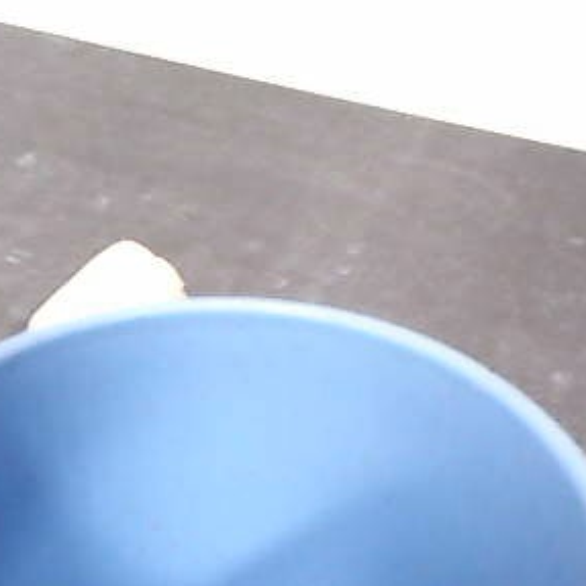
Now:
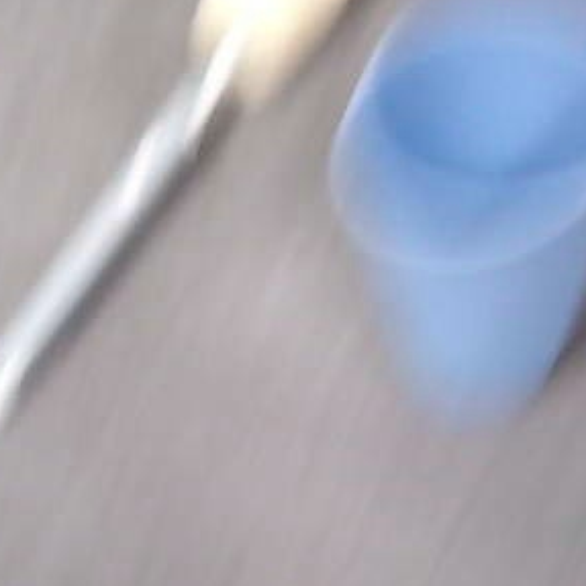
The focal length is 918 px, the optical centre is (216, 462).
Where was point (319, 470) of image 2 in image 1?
out of view
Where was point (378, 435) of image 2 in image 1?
out of view
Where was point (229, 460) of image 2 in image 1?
out of view
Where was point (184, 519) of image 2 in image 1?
out of view
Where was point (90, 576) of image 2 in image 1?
out of view
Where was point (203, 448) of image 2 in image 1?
out of view
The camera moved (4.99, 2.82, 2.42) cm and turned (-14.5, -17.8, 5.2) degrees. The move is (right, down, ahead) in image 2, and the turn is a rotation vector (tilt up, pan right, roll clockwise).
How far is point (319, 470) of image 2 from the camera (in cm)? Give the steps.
In image 1: out of view, so can't triangulate
Depth by eye ≈ 35.3 cm
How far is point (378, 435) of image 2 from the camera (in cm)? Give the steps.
In image 1: out of view, so can't triangulate
Depth by eye ≈ 35.3 cm
